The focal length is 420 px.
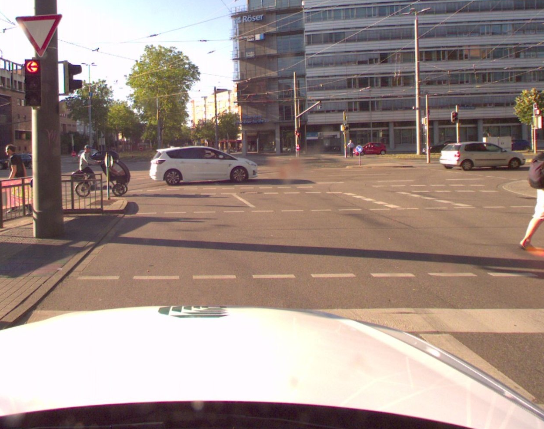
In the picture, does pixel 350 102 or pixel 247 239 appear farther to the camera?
pixel 350 102

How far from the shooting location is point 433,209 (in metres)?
11.0

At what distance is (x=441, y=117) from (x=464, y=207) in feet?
181

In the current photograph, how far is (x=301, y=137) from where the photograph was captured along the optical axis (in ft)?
224

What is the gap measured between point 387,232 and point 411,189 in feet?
25.8

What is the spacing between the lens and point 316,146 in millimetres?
63872

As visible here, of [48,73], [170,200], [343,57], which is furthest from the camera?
[343,57]

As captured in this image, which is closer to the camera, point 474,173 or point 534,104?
point 474,173

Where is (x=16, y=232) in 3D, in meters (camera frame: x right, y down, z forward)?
(-4.78, 0.41, 7.31)

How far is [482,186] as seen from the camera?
16.5 m

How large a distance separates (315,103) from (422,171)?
39483mm

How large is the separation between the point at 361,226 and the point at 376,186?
8.29 metres

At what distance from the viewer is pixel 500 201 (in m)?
12.6

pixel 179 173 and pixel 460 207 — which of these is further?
pixel 179 173

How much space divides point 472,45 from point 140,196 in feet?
202

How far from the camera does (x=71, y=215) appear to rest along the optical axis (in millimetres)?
9214

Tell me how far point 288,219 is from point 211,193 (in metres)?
5.46

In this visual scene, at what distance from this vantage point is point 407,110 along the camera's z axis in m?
61.4

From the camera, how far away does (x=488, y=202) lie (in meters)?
12.4

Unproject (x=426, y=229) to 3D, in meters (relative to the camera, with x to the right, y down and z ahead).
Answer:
(2.69, 0.21, 8.51)

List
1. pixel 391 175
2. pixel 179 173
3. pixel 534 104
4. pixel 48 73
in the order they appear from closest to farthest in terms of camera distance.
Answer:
pixel 48 73
pixel 179 173
pixel 391 175
pixel 534 104

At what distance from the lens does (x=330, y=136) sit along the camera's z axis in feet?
208

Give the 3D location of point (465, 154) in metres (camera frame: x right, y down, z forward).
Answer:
(9.48, -3.16, 23.54)
